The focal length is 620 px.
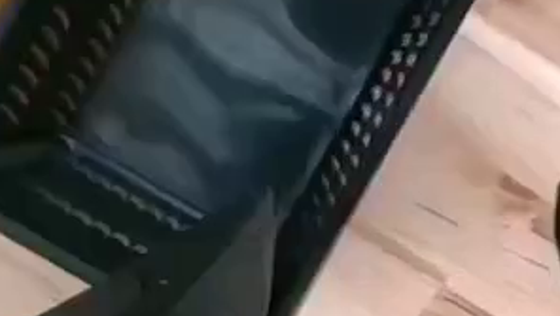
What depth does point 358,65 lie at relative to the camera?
0.226m

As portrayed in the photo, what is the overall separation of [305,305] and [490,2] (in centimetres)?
13.6

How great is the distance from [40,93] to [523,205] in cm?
17.5

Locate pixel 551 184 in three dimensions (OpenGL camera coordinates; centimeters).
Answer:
(10.4, -1.0, -22.4)

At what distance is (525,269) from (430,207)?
1.71 inches

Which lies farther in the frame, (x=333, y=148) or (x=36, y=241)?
(x=333, y=148)

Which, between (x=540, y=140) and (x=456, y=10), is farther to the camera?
(x=540, y=140)

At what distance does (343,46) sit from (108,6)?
83 mm

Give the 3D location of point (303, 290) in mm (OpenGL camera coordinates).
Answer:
(8, -39, -186)

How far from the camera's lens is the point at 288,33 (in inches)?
9.08

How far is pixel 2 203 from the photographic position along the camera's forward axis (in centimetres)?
18.4

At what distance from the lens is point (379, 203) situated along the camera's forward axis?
0.234 m

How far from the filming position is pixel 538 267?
8.96 inches

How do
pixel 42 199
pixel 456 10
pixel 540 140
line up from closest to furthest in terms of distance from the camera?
pixel 456 10
pixel 42 199
pixel 540 140

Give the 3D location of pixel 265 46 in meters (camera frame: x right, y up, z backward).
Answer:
(-0.005, 0.042, -0.233)

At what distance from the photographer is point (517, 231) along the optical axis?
228 mm

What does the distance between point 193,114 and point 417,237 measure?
9.7 centimetres

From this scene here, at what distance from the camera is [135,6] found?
229mm

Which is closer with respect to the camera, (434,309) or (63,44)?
(63,44)

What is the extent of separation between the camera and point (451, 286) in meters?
0.233

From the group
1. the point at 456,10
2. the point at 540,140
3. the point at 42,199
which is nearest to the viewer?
the point at 456,10

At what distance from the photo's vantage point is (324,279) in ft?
0.788

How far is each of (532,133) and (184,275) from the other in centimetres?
18.5
